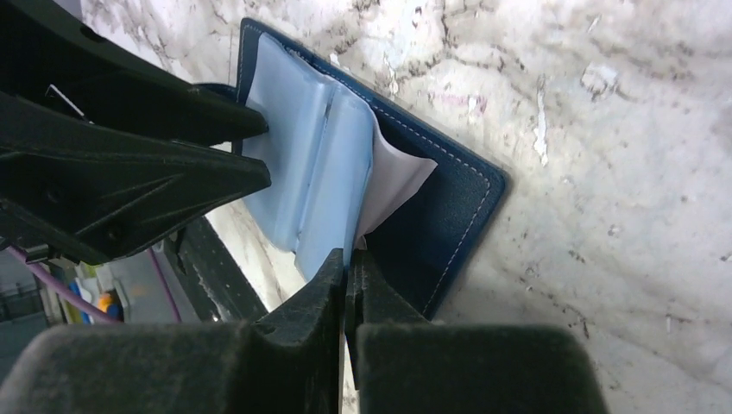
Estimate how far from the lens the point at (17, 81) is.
roughly 149mm

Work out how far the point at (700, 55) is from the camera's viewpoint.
roughly 77mm

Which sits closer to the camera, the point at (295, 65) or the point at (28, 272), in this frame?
the point at (295, 65)

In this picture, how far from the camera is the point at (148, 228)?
roughly 167mm

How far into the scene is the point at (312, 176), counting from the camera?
roughly 172mm

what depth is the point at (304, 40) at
roughly 168mm

